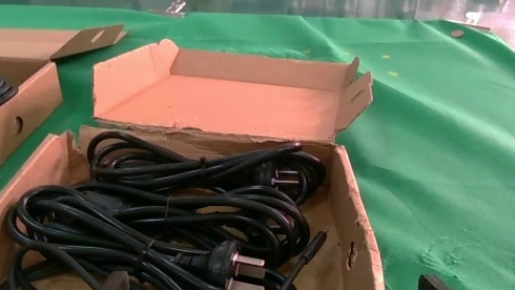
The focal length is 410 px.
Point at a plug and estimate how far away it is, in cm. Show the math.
Pixel: (222, 265)
Opposite edges: (214, 284), (237, 244)
Span in the image = sqrt((237 - 214)^2 + (284 - 244)^2) = 46 px
Physical span: about 2.7 cm
Distance = focal length * physical span / span in the image = 410 * 2.7 / 46 = 24.1 cm
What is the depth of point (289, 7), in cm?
286.6
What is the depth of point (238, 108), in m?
0.45
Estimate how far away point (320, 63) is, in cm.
51.1
